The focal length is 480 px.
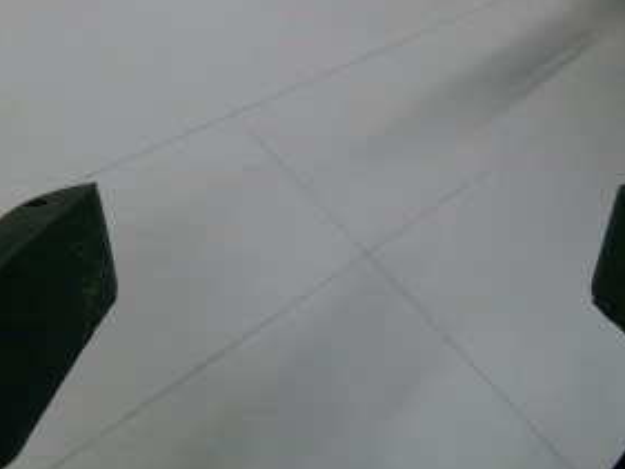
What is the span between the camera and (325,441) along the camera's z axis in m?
0.15

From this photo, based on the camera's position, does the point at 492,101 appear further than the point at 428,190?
Yes

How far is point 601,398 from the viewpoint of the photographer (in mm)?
168

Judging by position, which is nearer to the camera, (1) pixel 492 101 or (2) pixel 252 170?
(2) pixel 252 170

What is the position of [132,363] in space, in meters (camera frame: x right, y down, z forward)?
(-0.058, 0.042, 0.157)

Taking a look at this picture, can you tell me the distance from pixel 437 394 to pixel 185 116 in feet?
0.52

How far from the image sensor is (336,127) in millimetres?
228

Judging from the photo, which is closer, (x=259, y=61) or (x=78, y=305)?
(x=78, y=305)

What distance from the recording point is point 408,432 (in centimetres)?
15.4

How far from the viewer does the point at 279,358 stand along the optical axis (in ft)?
0.54

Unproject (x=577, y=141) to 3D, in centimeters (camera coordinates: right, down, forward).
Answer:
(13.5, -4.8, 24.3)

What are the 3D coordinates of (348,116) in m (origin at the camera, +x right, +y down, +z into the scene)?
(0.017, -0.057, 0.234)

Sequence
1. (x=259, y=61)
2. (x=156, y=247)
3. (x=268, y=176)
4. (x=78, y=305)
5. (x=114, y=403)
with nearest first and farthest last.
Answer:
(x=78, y=305) < (x=114, y=403) < (x=156, y=247) < (x=268, y=176) < (x=259, y=61)

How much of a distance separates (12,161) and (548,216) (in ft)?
0.75

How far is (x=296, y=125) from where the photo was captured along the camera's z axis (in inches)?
8.92

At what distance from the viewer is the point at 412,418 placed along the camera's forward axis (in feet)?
0.52

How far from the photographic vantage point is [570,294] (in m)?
0.19

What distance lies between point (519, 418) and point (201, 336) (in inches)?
4.40

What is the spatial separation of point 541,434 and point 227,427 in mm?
104

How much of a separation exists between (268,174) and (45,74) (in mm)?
116

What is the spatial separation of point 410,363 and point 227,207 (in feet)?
0.30

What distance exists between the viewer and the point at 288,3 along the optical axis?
0.28 metres

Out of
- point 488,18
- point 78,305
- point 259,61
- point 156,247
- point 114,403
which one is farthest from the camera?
point 488,18
